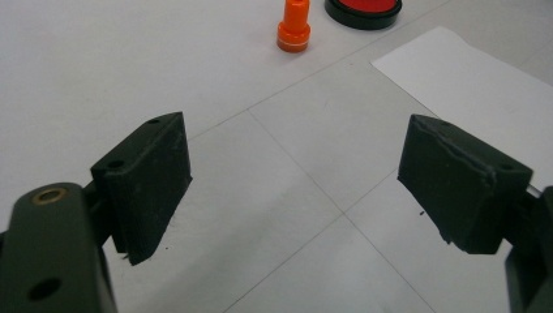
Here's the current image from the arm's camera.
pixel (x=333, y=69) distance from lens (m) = 0.216
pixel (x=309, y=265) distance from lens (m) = 0.138
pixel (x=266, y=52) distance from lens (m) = 0.222
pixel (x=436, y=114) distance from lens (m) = 0.199
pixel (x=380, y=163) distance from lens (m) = 0.173
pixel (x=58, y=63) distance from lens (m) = 0.200
